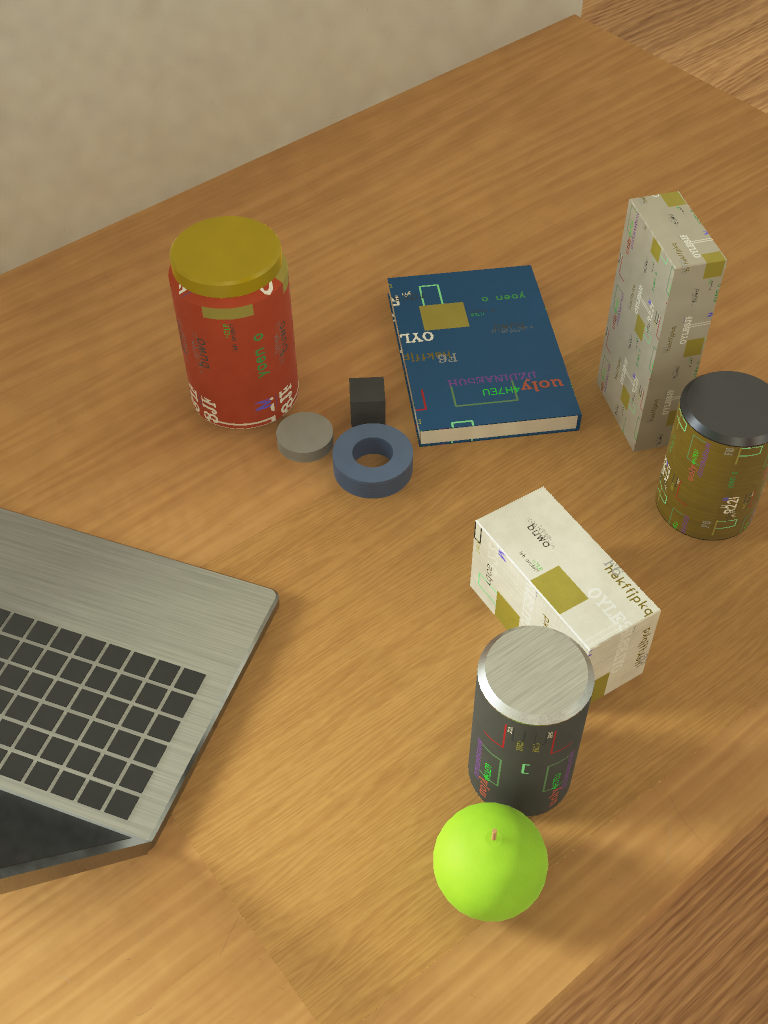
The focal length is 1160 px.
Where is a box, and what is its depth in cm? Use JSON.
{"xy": [562, 586], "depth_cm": 75.0}
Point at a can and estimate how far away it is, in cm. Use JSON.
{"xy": [716, 456], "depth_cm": 79.8}
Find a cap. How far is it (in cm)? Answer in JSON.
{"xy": [305, 437], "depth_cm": 92.6}
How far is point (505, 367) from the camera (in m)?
0.965
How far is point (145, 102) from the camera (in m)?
1.070
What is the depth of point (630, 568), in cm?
85.3
